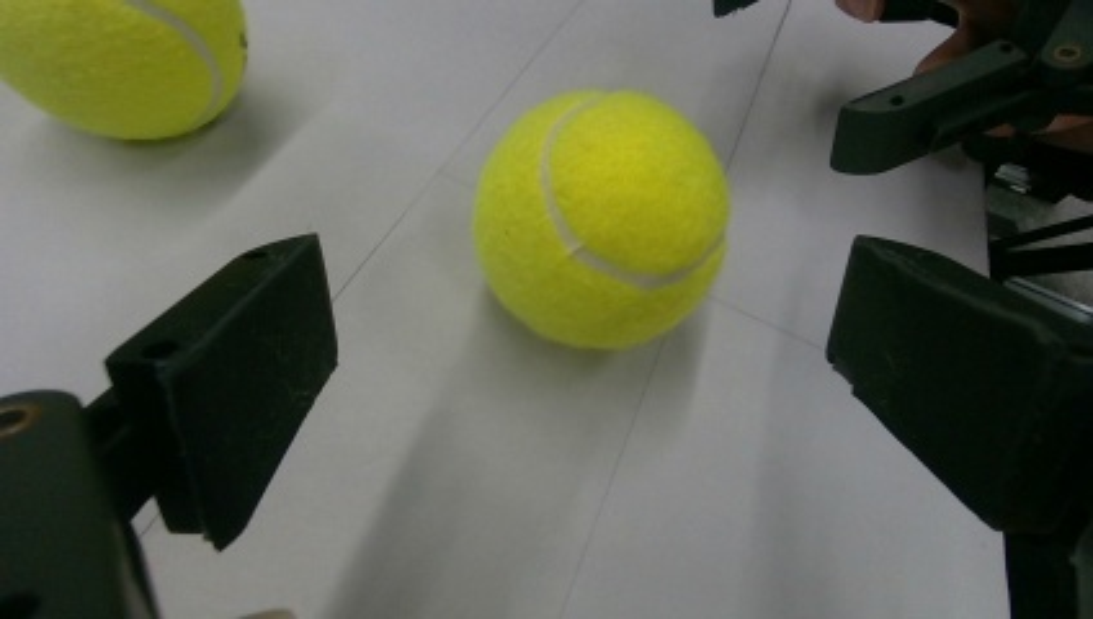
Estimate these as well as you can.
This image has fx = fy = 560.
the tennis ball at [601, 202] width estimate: 6.0 cm
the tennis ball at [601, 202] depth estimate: 11.9 cm
